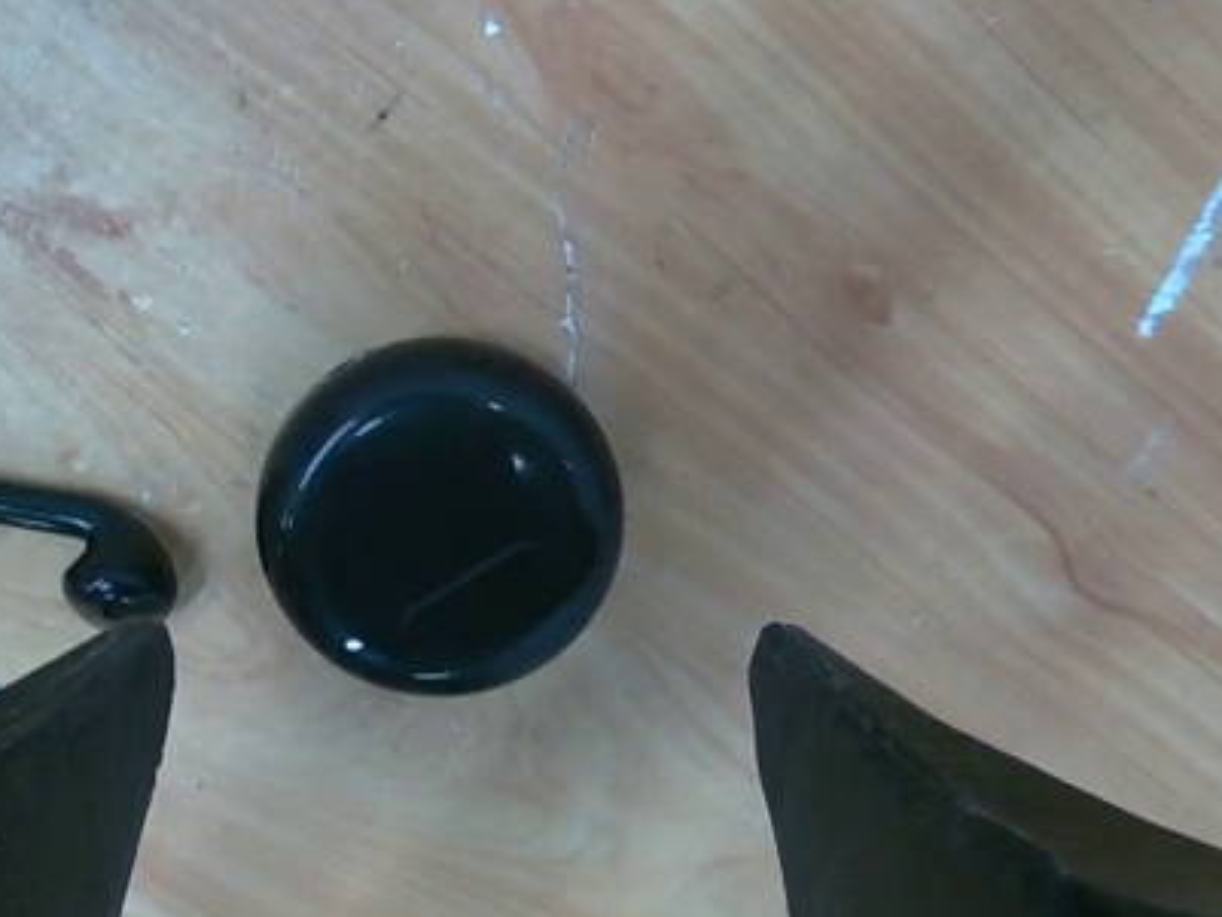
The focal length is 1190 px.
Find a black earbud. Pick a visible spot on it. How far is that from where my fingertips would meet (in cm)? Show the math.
Where the fingertips would meet: pixel (457, 657), depth ≈ 14.9 cm
Black earbud: pixel (123, 577), depth ≈ 16.2 cm
Forward = object depth - fingertip depth = 16.2 - 14.9 = 1.3 cm
Right of the fingertips ≈ -4.6 cm
Down from the fingertips ≈ -0.9 cm
Total distance = √(forward² + right² + down²) = √(1.3² + (-4.6)² + (-0.9)²) = 4.9 cm
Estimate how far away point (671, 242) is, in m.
0.163
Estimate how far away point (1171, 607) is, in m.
0.187
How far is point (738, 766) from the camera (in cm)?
19.0
